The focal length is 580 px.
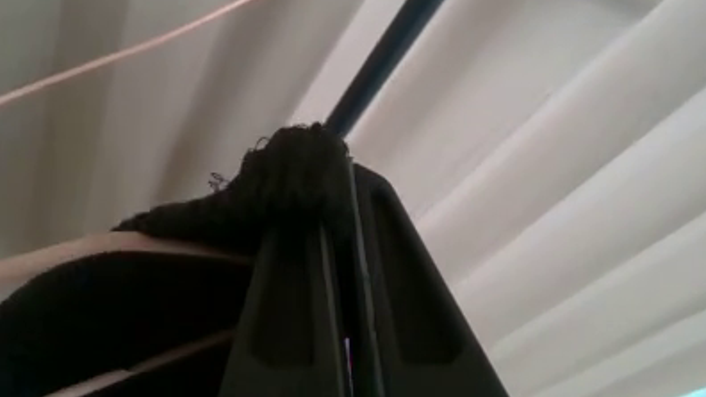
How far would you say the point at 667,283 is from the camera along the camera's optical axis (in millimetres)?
919

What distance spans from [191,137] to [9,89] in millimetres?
227

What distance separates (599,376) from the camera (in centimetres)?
112.8

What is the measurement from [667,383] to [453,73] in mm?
776

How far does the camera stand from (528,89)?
2.188 ft

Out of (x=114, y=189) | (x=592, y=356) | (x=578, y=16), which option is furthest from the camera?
(x=592, y=356)

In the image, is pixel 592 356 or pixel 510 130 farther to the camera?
pixel 592 356

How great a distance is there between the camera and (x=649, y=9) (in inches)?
24.05

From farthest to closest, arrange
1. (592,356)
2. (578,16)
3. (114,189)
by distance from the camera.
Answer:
(592,356) > (114,189) > (578,16)

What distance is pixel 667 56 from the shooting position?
64.6 cm

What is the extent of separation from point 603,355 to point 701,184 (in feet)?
1.371

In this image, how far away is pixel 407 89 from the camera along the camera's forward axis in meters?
0.675

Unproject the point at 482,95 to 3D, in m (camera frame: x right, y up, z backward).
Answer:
(0.142, 0.116, -0.672)

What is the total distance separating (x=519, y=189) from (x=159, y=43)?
476 mm

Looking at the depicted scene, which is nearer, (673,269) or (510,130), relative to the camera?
(510,130)

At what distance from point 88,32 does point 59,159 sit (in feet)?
0.746

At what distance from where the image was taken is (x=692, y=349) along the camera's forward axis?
105.6cm

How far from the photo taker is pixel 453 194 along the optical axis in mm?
781

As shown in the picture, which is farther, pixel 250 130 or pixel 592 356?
pixel 592 356

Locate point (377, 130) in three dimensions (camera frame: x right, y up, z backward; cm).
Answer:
(2.7, 8.2, -71.0)

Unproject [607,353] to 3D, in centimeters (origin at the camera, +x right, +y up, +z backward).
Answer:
(44.3, -27.4, -106.7)

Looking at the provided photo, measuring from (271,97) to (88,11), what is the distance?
0.747 ft

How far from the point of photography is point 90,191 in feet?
2.701
